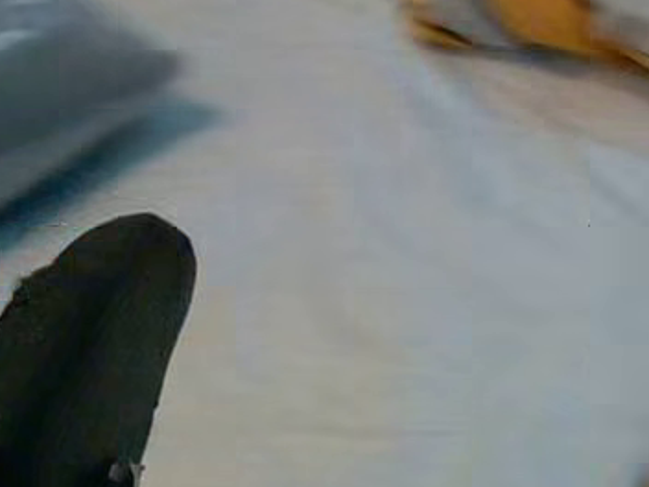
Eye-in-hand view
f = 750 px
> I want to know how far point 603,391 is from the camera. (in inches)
10.9 inches
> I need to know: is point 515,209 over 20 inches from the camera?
no
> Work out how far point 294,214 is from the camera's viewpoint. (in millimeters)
365 millimeters
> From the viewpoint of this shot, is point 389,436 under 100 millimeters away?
no
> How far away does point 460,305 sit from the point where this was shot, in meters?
0.313 meters
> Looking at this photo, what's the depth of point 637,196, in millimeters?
325 millimeters
